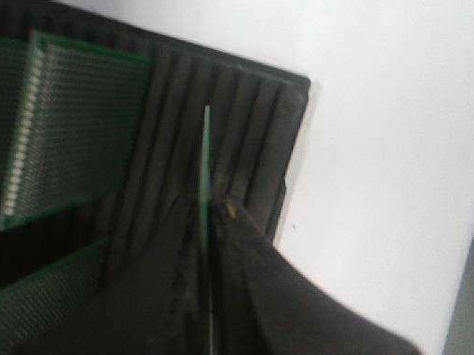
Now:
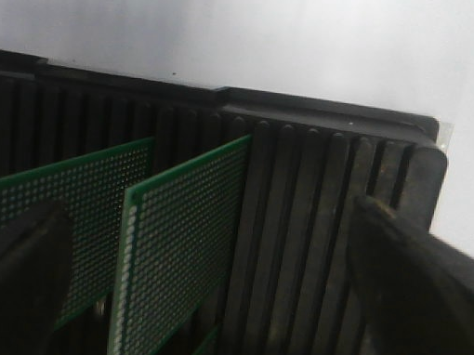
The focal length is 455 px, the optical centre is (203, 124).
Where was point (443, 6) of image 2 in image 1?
out of view
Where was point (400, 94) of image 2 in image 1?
[283, 54]
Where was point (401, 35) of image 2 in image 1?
[289, 6]
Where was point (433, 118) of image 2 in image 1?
[307, 77]
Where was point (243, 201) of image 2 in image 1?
[142, 120]
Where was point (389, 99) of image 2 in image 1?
[275, 58]
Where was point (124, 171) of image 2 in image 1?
hidden
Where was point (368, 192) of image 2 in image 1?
[247, 119]
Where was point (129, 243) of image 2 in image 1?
[37, 87]
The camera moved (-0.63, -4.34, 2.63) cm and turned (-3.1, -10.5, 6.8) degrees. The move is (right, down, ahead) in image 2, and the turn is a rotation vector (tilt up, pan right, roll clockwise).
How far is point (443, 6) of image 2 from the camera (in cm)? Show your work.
Same point in image 1: out of view, so can't triangulate
Estimated depth ≈ 19.4 cm
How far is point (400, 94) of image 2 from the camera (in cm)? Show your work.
Same point in image 1: (283, 54)
Lens distortion: small
Corrected for the turn = (283, 54) rotated by (3.1, 10.5, -6.8) degrees = (363, 10)
Disparity in y = 10 − 94 = -84 px
Pixels from centre = 10 − 124 = -114 px
Depth = (focal length × move down − pixels from centre × move ahead) ÷ disparity = (455 × (-4.34) − (-114) × 2.63) ÷ (-84) = (-1974.7 − (-299.82)) ÷ (-84) = -1674.88 ÷ (-84) = 19.9 cm
